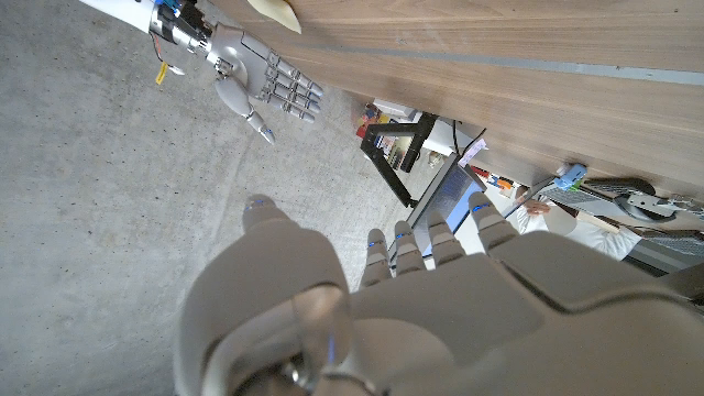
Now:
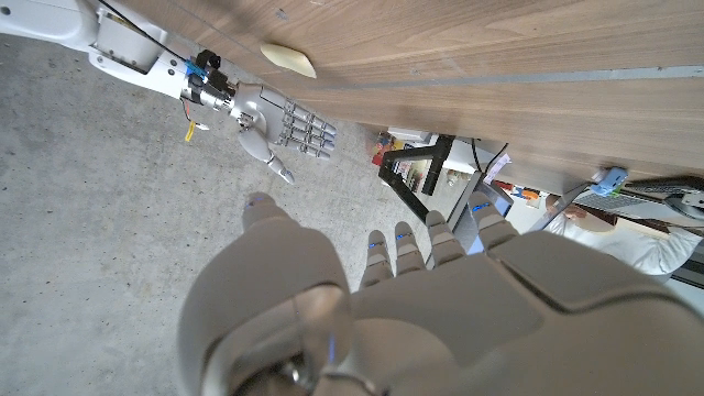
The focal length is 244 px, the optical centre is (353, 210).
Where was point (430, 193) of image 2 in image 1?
[408, 170]
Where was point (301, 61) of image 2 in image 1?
[286, 11]
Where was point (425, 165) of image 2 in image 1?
[406, 142]
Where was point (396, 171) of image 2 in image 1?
[379, 145]
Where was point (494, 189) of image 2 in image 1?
[468, 174]
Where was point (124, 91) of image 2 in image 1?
[82, 17]
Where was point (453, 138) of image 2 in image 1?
[436, 117]
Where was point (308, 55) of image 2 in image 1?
[293, 6]
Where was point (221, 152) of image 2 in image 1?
[196, 103]
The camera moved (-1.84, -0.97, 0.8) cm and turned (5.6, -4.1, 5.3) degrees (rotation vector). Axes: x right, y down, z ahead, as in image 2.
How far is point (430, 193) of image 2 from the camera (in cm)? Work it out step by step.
Match in image 1: (408, 170)
Lens distortion: small
Without the rotation = (408, 170) rotated by (-5.6, 4.1, -5.3) degrees = (423, 188)
Shift in x = 423 − 430 = -7 px, too small to triangulate
Depth ≈ 74.7 cm
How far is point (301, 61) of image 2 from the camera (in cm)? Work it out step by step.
Match in image 1: (286, 11)
Lens distortion: small, but non-square pixels can throw off triangulation
Depth ≈ 50.1 cm
